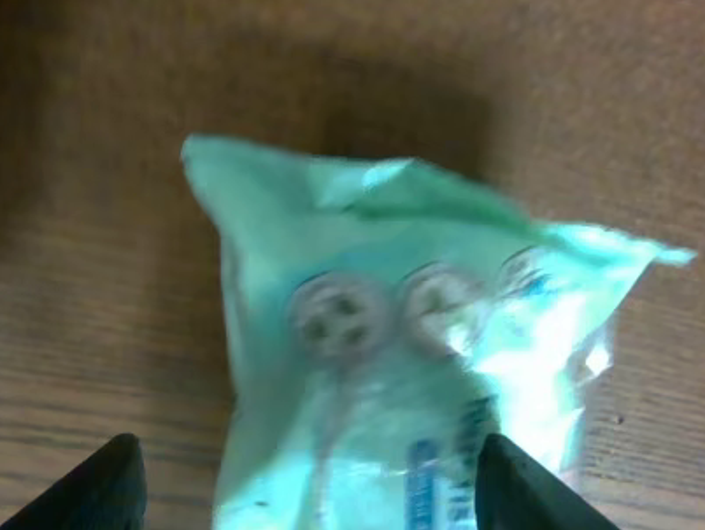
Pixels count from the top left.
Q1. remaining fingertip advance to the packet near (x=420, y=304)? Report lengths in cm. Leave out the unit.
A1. 0.9

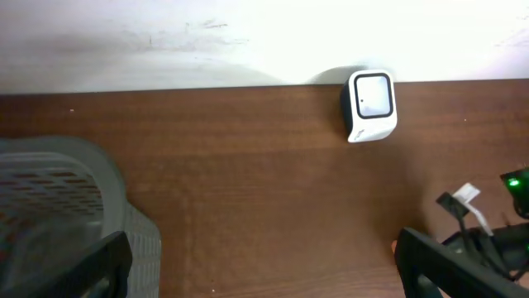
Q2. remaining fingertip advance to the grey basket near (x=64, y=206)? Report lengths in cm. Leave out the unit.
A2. 24.8

